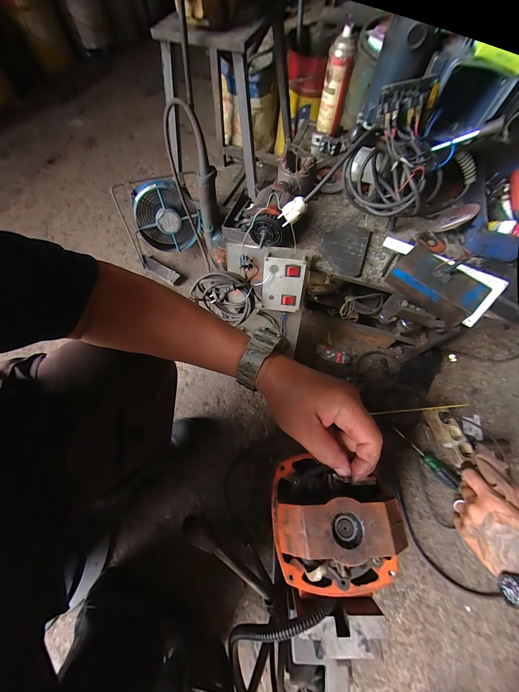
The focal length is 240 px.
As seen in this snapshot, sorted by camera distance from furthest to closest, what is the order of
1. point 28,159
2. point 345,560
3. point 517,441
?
point 28,159 > point 517,441 > point 345,560

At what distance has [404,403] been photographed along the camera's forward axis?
0.734 m

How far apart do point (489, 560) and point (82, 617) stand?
0.688 m

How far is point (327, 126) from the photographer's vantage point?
2.329 ft

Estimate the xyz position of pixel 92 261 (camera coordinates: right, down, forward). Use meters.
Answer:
(-0.185, -0.093, 0.271)

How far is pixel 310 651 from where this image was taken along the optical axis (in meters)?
0.243

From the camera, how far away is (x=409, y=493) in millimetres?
637

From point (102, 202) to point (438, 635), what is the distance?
170.4 centimetres

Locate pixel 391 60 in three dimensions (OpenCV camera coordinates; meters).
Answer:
(0.218, -0.472, 0.404)

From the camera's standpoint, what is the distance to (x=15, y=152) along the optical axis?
110.3cm

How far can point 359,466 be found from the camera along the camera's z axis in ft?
0.714

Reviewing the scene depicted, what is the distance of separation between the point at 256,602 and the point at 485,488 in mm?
536

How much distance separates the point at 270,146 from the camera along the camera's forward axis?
3.781 ft

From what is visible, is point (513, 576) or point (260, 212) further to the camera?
point (260, 212)

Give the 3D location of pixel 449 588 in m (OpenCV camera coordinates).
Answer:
(0.440, 0.560, 0.566)

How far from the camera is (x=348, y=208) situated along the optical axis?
0.623m

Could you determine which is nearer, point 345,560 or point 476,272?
point 345,560

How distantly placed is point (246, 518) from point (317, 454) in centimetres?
51.6

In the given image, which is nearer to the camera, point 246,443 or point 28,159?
point 246,443

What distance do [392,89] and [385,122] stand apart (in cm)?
3.9

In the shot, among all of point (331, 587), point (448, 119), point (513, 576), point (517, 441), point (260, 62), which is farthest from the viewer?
point (260, 62)

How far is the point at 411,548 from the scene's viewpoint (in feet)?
1.942

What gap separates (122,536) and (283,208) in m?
0.839
